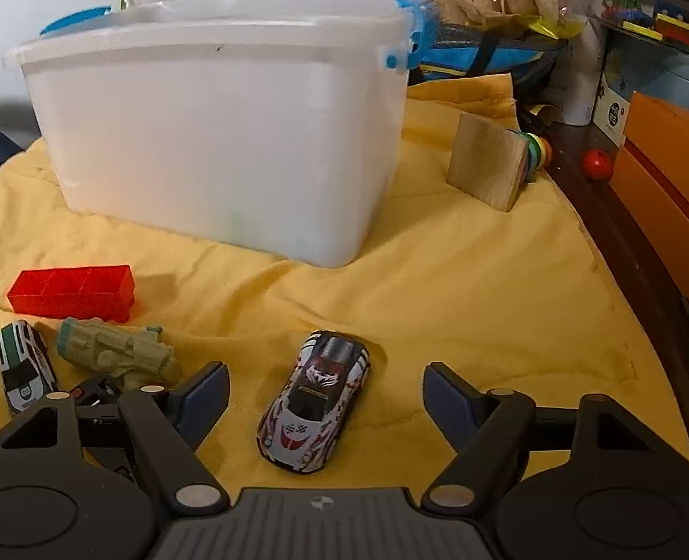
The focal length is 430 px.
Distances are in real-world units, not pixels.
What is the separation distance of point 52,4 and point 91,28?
57.0cm

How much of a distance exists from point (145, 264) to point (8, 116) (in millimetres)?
912

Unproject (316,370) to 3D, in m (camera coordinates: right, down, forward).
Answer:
(-0.011, 0.035, 0.164)

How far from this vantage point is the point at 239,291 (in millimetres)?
226

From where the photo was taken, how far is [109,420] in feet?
0.258

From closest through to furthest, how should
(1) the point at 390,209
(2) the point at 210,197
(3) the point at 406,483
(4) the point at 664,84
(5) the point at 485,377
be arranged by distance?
(3) the point at 406,483 → (5) the point at 485,377 → (2) the point at 210,197 → (1) the point at 390,209 → (4) the point at 664,84

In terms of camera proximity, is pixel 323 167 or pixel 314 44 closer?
pixel 314 44

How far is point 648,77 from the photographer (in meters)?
0.377

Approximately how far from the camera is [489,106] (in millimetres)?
417

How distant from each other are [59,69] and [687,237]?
44.4 cm

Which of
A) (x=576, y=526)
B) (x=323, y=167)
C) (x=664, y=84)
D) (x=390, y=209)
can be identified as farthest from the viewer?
(x=664, y=84)

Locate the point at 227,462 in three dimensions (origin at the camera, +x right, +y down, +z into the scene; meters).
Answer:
(-0.045, 0.071, 0.153)

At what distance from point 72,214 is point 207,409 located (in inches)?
10.41

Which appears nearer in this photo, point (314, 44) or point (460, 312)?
point (314, 44)

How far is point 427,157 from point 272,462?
0.287 meters

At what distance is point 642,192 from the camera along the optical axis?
31.3cm

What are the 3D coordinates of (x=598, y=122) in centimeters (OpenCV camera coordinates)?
(37.3, -22.6, 52.2)

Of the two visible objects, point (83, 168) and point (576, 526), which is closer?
point (576, 526)

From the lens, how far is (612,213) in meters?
0.335

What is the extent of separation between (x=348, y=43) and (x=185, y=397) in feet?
0.456

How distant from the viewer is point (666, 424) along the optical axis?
0.517 ft

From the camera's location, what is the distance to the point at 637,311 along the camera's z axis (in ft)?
0.776

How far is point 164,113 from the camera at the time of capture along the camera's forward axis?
0.204 m
